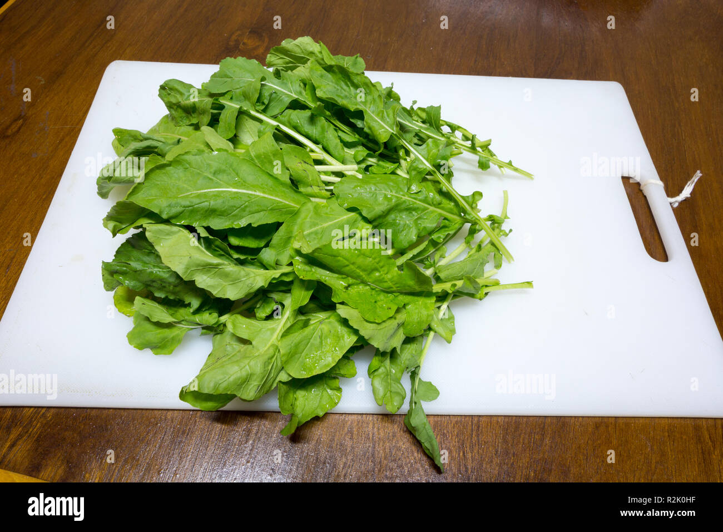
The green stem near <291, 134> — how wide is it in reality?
approx. 0.4 cm
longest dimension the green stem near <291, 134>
approx. 8.9 cm
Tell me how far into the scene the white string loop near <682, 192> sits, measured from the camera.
approx. 38.3 cm
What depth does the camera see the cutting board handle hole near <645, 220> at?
approx. 37.7 cm
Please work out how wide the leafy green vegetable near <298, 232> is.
approx. 22.3 cm
